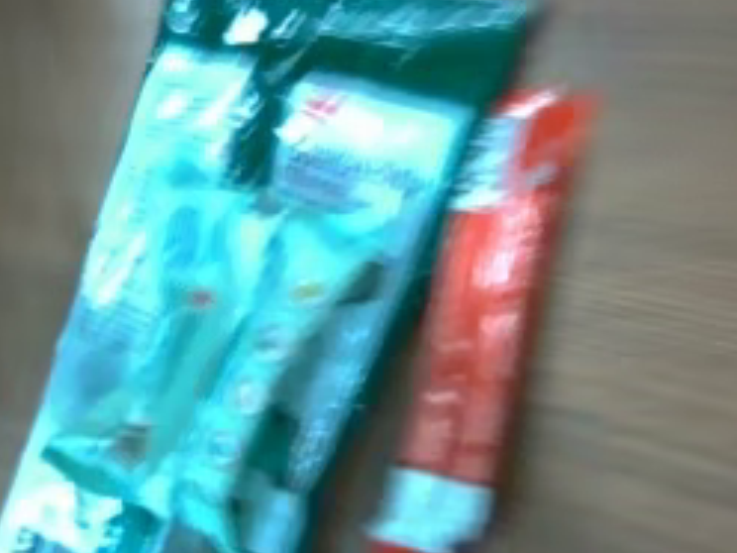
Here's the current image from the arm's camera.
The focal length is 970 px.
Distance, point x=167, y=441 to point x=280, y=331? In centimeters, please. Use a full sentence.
The 3D distance between point x=167, y=441 and point x=280, y=331 comes to 5.5 cm.

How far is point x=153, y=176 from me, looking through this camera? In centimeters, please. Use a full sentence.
Point x=153, y=176 has a depth from the camera of 36.0 cm.

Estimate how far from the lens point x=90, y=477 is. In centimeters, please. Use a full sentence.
Judging by eye, point x=90, y=477 is 32.1 cm from the camera.

